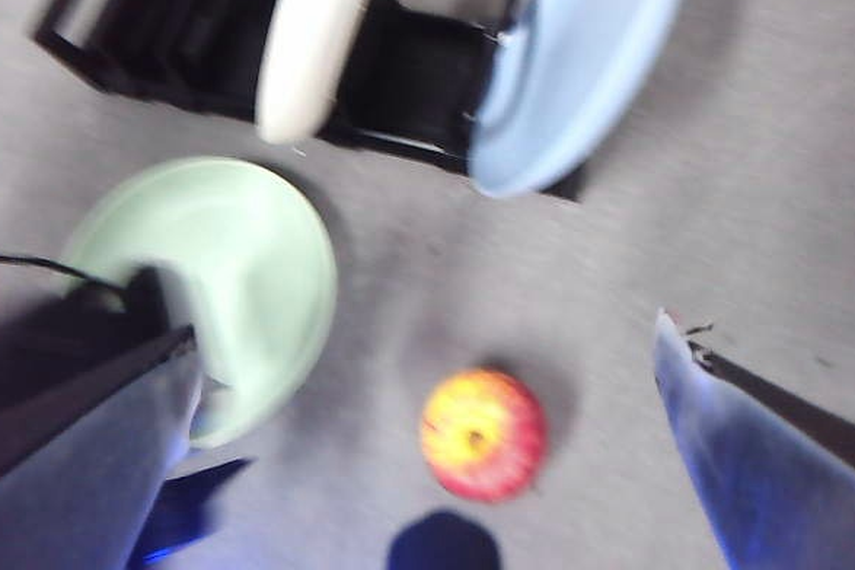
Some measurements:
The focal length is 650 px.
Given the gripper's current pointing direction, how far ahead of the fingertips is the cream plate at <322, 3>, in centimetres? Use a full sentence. The remaining forward travel before the fingers are even with the cream plate at <322, 3> is 22.5 cm.
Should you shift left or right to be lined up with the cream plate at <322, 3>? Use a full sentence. Relative to the end effector, the cream plate at <322, 3> falls on the left.
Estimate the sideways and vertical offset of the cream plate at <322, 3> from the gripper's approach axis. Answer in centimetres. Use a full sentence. The in-plane displacement from the gripper axis to the cream plate at <322, 3> amounts to 5.4 cm left and 5.4 cm up.
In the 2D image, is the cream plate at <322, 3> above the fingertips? Yes.
